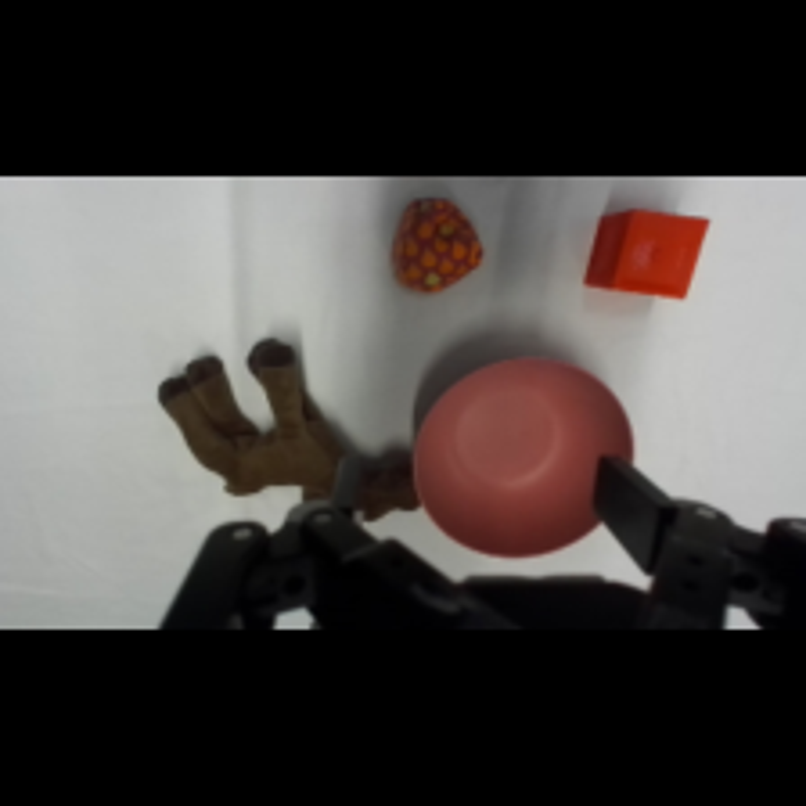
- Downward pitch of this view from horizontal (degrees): 74
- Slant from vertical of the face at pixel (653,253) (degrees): 88
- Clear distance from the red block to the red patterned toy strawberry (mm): 95
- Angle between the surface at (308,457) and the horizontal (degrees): 15
